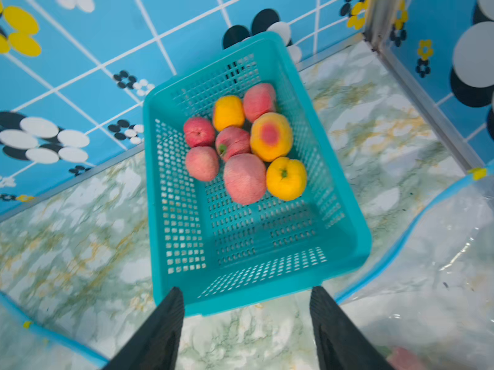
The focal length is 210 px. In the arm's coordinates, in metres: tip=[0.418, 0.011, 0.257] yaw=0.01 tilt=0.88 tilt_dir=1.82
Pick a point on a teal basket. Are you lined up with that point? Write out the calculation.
Teal basket: pixel (238, 256)
Going straight down, the gripper lands at: (278, 282)
Gap right in the image ~ -0.075 m
Gap up in the image ~ 0.032 m
Image right, in the arm's axes = (cos(yaw), sin(yaw)) = (cos(0.01), sin(0.01)) = (1.000, 0.010)
Image up, in the arm's axes = (-sin(yaw), cos(yaw)) = (-0.010, 1.000)
Move = gap right * image right + gap up * image up = -0.075 * (1.000, 0.010) + 0.032 * (-0.010, 1.000) = (-0.075, 0.031) m
Goal = tip + move = (0.418, 0.011) + (-0.075, 0.031) = (0.343, 0.042) m
Length of the move = sqrt((-0.075)**2 + 0.031**2) = 0.081 m
Lined up (within 0.02 m)? 0.081 >= 0.02, so no
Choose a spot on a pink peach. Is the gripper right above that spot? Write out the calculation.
Pink peach: pixel (201, 161)
Going straight down, the gripper lands at: (278, 282)
Gap right in the image ~ -0.126 m
Gap up in the image ~ 0.175 m
Image right, in the arm's axes = (cos(yaw), sin(yaw)) = (cos(0.01), sin(0.01)) = (1.000, 0.010)
Image up, in the arm's axes = (-sin(yaw), cos(yaw)) = (-0.010, 1.000)
Move = gap right * image right + gap up * image up = -0.126 * (1.000, 0.010) + 0.175 * (-0.010, 1.000) = (-0.128, 0.174) m
Goal = tip + move = (0.418, 0.011) + (-0.128, 0.174) = (0.290, 0.185) m
Length of the move = sqrt((-0.128)**2 + 0.174**2) = 0.216 m
Lined up (within 0.02 m)? 0.216 >= 0.02, so no
